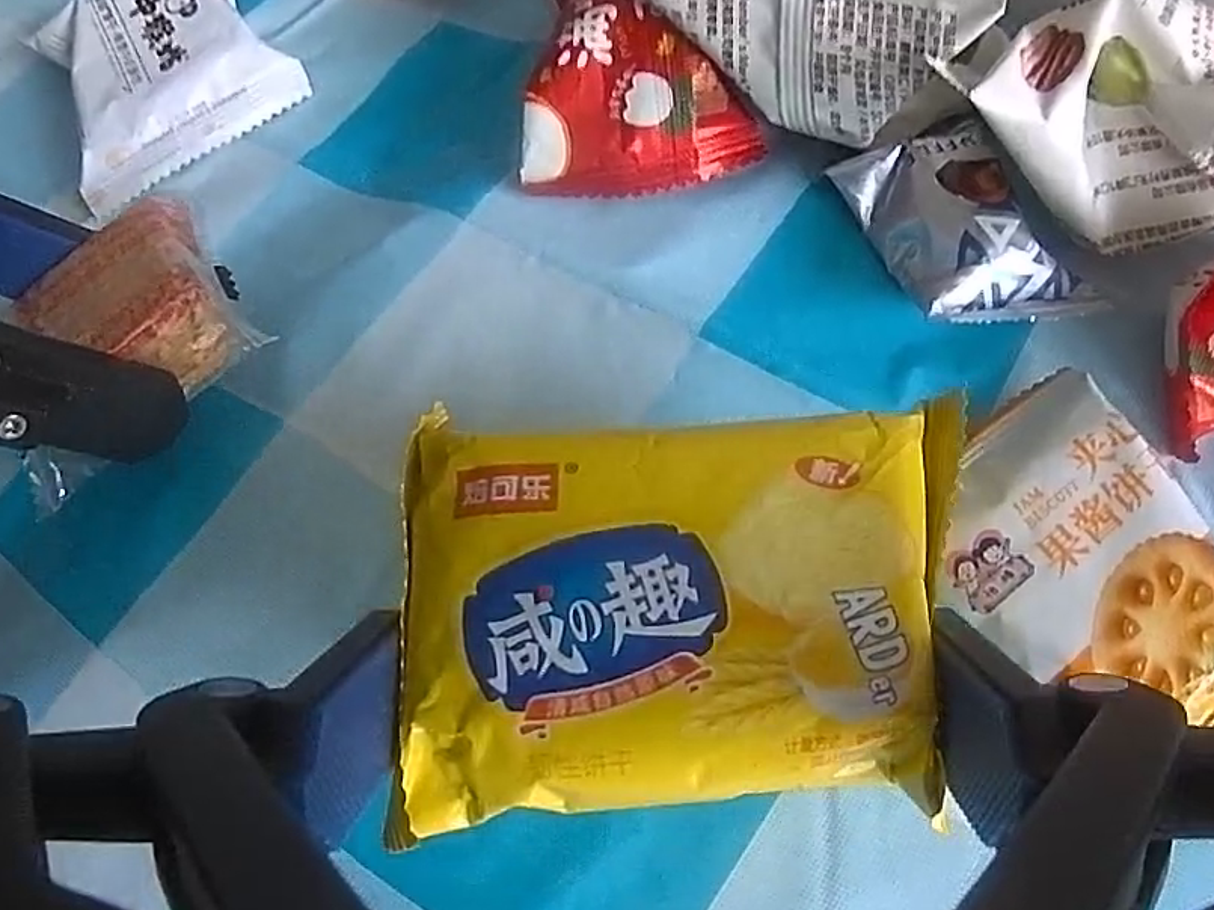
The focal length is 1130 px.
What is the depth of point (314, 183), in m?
0.249
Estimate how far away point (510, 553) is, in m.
0.133
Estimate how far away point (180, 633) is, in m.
0.184
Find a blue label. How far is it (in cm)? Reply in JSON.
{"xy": [590, 611], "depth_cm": 12.9}
